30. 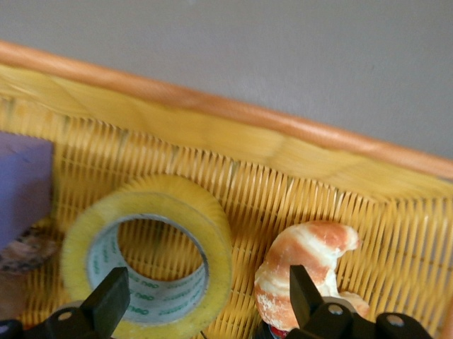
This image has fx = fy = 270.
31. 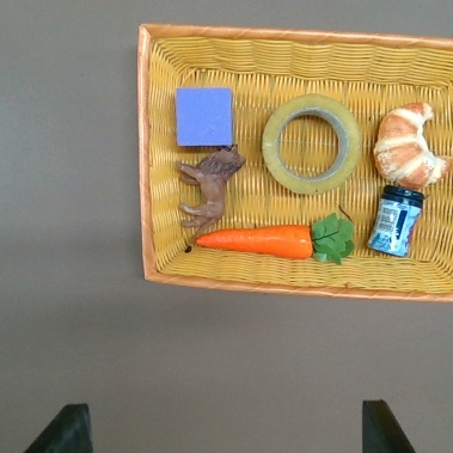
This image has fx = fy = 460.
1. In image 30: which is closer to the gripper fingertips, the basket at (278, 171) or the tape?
The tape.
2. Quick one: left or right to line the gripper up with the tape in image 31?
Right.
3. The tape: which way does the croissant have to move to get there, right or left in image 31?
Left.
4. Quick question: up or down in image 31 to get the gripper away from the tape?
Down.
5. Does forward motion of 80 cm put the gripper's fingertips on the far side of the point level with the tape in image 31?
Yes.
